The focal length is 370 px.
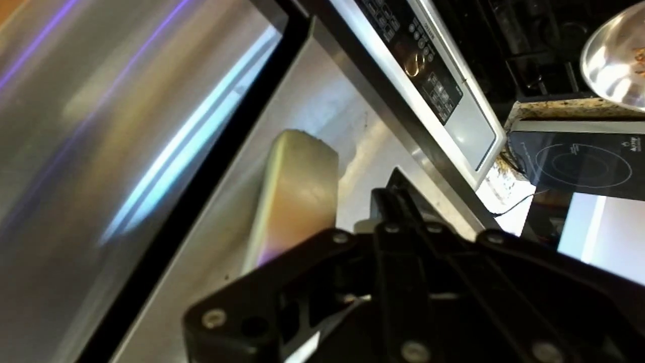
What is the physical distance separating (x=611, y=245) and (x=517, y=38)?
1758 mm

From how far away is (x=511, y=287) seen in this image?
0.298 feet

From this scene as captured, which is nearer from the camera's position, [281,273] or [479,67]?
[281,273]

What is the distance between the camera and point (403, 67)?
643 millimetres

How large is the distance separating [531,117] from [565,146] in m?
0.11

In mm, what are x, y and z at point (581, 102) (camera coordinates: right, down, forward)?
(591, -186, 852)

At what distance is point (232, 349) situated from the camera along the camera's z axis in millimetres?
84

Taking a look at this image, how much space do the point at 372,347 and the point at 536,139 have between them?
104.3 cm

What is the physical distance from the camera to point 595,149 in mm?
885

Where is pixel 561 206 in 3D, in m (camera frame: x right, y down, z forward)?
(1.438, 0.147, 2.249)

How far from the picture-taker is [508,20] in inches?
28.84

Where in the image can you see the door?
[323, 91]

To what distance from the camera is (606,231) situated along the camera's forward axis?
2011mm

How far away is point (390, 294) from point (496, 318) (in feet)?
0.07

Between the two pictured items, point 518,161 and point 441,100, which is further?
point 518,161

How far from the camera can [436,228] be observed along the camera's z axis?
5.00 inches

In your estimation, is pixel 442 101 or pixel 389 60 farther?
pixel 442 101

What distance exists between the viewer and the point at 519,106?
95.5 cm
